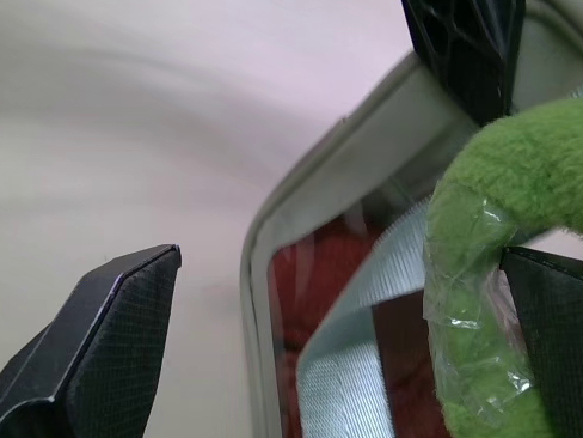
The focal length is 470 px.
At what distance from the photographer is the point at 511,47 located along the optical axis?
110mm

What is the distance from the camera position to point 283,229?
0.17 meters

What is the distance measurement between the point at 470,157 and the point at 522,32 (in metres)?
0.04

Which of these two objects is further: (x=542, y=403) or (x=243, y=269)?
(x=243, y=269)

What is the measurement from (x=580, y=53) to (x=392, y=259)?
6.1cm

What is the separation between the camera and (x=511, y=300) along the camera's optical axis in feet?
0.33

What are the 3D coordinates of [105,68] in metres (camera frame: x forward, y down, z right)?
(0.234, -0.074, -0.092)

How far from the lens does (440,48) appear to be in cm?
12.1

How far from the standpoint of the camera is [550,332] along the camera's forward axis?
8.2 centimetres

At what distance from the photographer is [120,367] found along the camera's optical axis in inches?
2.74

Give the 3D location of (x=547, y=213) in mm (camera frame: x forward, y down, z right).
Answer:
(90, -1, 49)

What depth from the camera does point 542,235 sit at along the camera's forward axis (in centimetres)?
9.2

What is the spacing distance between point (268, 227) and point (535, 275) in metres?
0.10

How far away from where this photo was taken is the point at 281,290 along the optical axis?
0.16m

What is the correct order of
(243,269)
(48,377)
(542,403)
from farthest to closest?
(243,269), (542,403), (48,377)

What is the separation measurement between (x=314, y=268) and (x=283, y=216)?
2.2 centimetres

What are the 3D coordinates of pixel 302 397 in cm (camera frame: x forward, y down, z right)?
(13.4, 5.2, 0.3)

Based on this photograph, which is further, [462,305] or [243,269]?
[243,269]

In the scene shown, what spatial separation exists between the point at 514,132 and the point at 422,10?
48mm

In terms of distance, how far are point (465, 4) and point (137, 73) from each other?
17.6 centimetres

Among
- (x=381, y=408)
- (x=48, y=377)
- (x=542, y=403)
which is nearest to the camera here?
(x=48, y=377)

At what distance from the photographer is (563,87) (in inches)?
4.12

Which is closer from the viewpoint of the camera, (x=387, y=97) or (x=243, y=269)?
(x=387, y=97)
